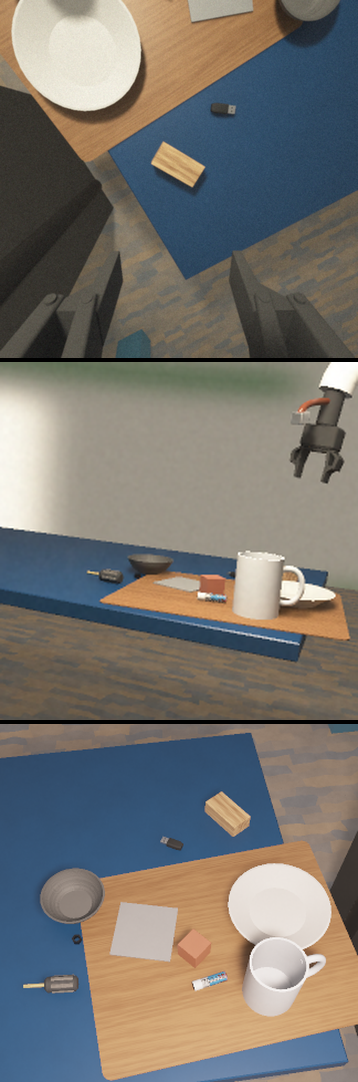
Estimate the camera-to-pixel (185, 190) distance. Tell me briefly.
Close to 0.351 metres.
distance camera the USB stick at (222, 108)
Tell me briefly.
Around 0.318 metres.
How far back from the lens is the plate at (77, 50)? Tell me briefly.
It's 0.282 metres away.
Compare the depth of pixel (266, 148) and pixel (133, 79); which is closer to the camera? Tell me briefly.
Looks like pixel (133, 79).
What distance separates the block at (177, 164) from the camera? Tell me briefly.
Approximately 0.312 metres.
